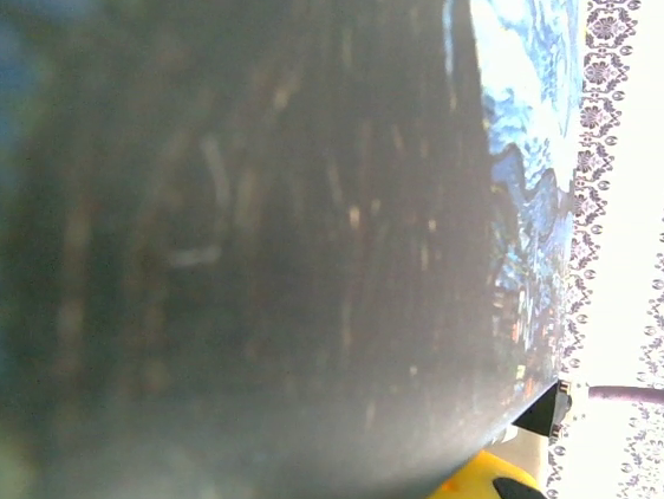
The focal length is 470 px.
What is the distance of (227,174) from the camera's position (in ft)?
0.139

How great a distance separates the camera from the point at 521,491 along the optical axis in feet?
0.199

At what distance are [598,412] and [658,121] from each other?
38.4 cm

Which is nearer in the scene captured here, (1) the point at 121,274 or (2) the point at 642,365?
(1) the point at 121,274

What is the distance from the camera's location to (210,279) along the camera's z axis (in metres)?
0.041

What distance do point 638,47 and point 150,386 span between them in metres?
0.764

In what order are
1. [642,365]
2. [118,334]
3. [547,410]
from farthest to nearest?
[642,365], [547,410], [118,334]

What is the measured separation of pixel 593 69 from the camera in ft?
2.068

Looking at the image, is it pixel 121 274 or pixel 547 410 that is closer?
pixel 121 274

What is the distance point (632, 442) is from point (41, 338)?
2.398ft

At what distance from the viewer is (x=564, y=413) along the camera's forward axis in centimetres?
19.2

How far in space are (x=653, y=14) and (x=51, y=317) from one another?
31.07 inches

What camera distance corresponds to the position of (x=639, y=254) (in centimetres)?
60.2

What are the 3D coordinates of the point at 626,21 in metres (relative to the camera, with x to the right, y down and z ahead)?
(0.390, -0.301, 0.621)

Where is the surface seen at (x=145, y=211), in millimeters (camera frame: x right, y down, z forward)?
(-15, -3, 38)

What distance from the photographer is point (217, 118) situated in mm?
42

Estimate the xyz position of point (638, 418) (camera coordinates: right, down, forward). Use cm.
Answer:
(39.0, 21.4, 59.1)

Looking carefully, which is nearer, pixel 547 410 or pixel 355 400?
pixel 355 400

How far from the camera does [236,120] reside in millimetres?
43

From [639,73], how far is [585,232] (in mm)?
217

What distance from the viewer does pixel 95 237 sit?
0.035m

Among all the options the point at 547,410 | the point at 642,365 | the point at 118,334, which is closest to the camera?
the point at 118,334
